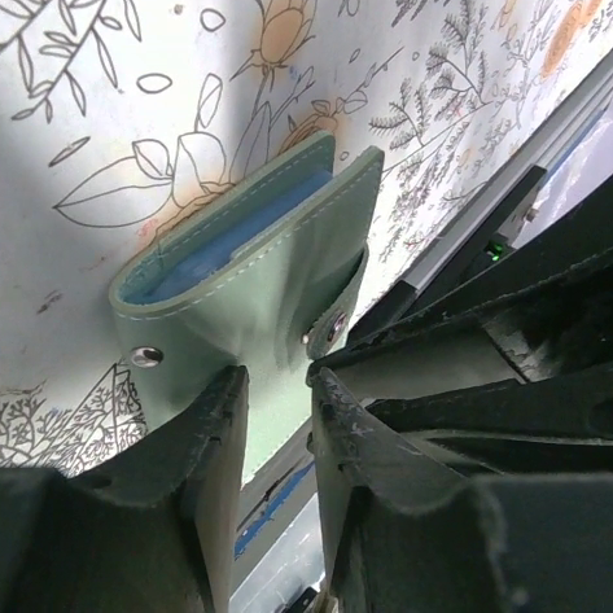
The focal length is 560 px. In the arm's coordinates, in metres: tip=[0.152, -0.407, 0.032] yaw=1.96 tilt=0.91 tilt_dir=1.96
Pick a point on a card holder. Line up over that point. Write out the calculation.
Card holder: at (259, 314)
Spot straight below the gripper: (260, 367)
Gap right in the image ≈ 0.001 m
Gap up in the image ≈ 0.021 m
Image right, in the arm's axes = (cos(yaw), sin(yaw)) = (cos(1.96), sin(1.96)) = (-0.379, 0.925)
Image up, in the arm's axes = (-sin(yaw), cos(yaw)) = (-0.925, -0.379)
Move = gap right * image right + gap up * image up = 0.001 * (-0.379, 0.925) + 0.021 * (-0.925, -0.379) = (-0.020, -0.007) m
Goal = tip + move = (0.152, -0.407) + (-0.020, -0.007) = (0.132, -0.414) m
Length of the move = sqrt((-0.020)^2 + (-0.007)^2) = 0.021 m
Lined up before the move (within 0.02 m)? 0.021 >= 0.02, so no
